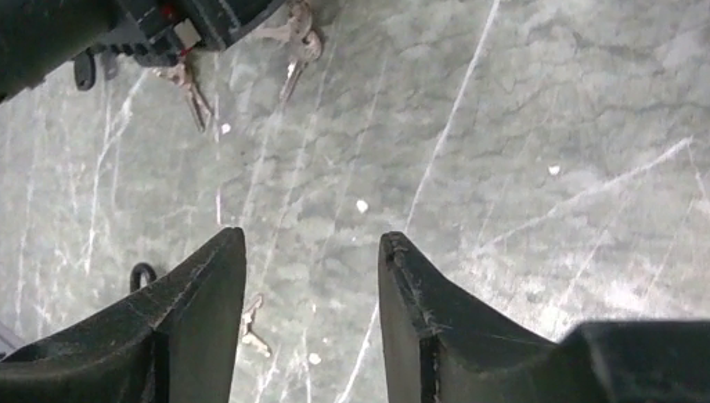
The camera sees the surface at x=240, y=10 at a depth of 216 millimetres.
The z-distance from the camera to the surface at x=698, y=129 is 192 millimetres.
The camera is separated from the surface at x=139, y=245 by 446 millimetres.
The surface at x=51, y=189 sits 545 millimetres from the camera.
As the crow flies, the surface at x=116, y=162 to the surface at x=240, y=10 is 278 millimetres.
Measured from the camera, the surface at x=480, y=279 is 253 millimetres away.
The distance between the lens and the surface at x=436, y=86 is 254 millimetres.
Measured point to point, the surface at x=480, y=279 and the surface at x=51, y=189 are 445 millimetres apart.
